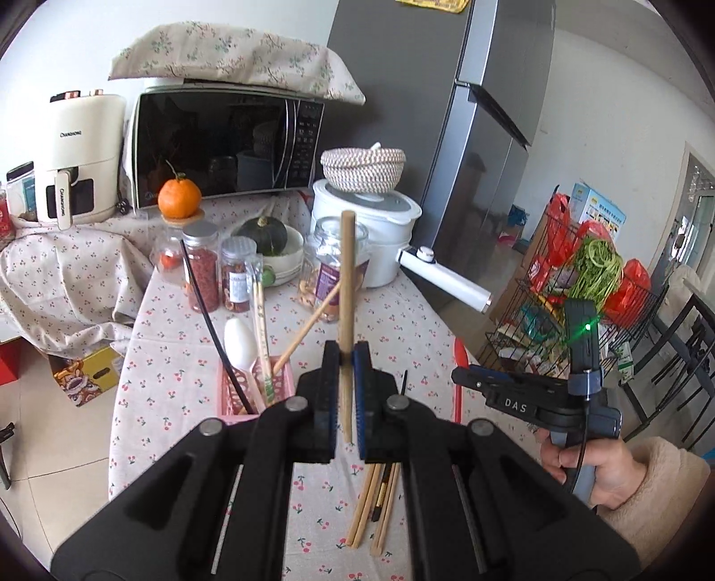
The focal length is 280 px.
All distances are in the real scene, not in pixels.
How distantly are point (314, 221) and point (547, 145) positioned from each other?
2.797 m

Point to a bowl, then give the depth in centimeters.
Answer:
(289, 266), 50.6 centimeters

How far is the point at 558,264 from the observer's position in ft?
1.551

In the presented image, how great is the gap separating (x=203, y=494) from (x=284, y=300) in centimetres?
47.0

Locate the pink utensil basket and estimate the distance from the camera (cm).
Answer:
[232, 393], 26.3 cm

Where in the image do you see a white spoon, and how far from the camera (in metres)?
[241, 339], 0.255 metres

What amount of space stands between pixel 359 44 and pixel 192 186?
0.709 m

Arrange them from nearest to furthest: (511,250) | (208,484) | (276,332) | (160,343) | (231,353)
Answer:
(208,484), (231,353), (160,343), (276,332), (511,250)

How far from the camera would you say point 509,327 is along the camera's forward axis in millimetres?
650

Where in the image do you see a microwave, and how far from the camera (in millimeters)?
(223, 143), 493 millimeters

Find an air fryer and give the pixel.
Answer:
(80,156)

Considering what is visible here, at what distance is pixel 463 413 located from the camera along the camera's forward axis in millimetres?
360

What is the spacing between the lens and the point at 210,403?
29.8 centimetres

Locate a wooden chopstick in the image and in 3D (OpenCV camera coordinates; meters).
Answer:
[346,286], at (0.001, 0.003, 0.128)

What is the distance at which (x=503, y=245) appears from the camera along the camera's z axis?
2268mm

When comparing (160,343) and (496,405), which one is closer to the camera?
(496,405)

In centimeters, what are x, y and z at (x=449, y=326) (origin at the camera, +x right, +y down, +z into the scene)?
(42.2, 18.6, 104.5)

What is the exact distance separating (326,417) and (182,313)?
1.426 feet

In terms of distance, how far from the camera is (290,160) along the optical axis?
1.956ft

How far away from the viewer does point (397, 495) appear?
0.243 meters

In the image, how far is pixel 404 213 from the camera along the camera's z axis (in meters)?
0.504

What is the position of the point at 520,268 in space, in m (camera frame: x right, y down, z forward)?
(0.766, -0.053, 1.023)

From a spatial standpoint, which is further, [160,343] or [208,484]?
[160,343]
